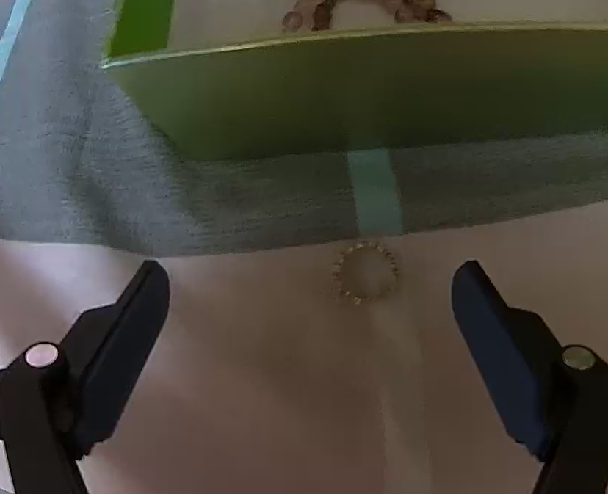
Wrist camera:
How far is the green cardboard box seen at column 456, row 100 from where the picture was taken?
Answer: 12.3 centimeters
Find the distance between point column 203, row 347 and the green cardboard box seen at column 456, row 100.
Answer: 11.7 centimeters
depth check: point column 62, row 202 vs the pink-and-grey patchwork bedsheet seen at column 280, row 452, which is farther
Answer: point column 62, row 202
What's the depth of point column 178, row 461 in this frame?
Answer: 14.9 centimeters
